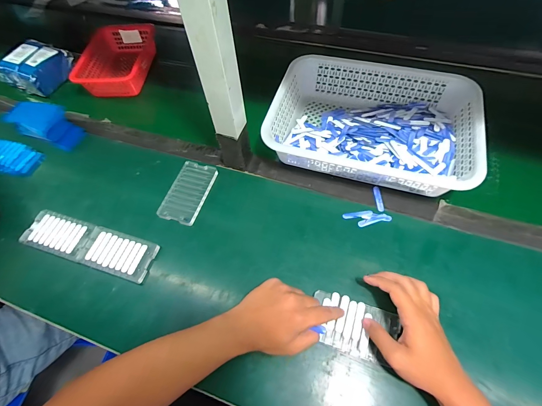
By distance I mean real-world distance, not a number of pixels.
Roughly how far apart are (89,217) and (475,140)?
0.697 m

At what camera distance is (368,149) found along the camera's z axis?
516mm

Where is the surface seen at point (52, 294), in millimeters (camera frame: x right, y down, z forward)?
(-349, 146, 453)

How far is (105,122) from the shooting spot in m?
0.639

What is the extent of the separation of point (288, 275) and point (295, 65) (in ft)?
1.371

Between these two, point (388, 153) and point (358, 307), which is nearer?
point (358, 307)

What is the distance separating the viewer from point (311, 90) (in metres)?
0.627

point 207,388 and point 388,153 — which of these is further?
point 388,153

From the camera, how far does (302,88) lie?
62.2 cm

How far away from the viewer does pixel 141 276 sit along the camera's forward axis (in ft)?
1.504

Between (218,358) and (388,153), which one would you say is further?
(388,153)

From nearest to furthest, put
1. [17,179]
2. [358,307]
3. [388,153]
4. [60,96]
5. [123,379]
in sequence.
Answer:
1. [123,379]
2. [358,307]
3. [388,153]
4. [17,179]
5. [60,96]

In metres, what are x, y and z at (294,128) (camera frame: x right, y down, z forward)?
(0.051, -0.156, 0.597)

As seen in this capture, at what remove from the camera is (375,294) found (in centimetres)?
42.4

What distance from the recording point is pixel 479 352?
0.378 metres

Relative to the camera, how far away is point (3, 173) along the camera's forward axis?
0.586 meters

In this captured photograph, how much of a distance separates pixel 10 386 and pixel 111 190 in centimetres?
49.5

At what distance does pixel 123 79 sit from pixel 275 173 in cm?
41.8

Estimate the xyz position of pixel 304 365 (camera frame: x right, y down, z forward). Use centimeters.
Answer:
(4.5, 22.2, 38.6)

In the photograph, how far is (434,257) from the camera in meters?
0.449

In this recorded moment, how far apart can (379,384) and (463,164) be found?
36.6 centimetres

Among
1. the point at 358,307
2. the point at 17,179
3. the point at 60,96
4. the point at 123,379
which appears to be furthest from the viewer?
the point at 60,96

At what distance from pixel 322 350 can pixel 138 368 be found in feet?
0.765
